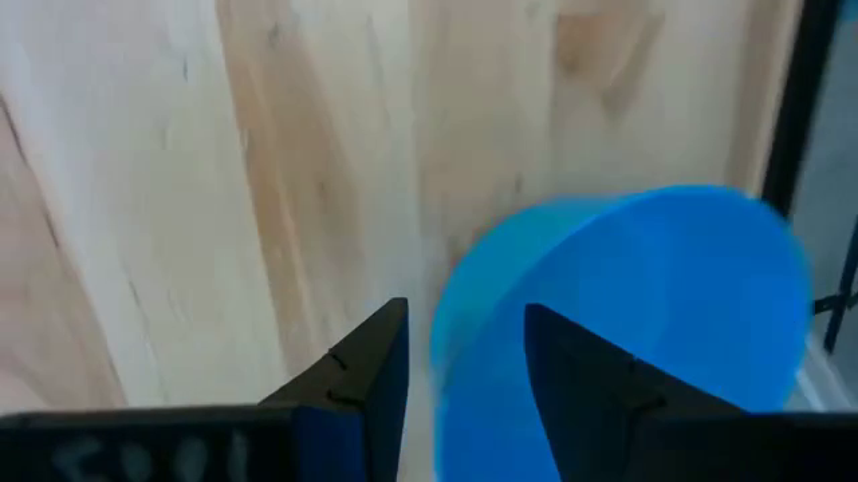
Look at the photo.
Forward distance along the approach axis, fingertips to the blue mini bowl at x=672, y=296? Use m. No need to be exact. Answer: 0.04
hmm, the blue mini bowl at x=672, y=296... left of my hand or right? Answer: right
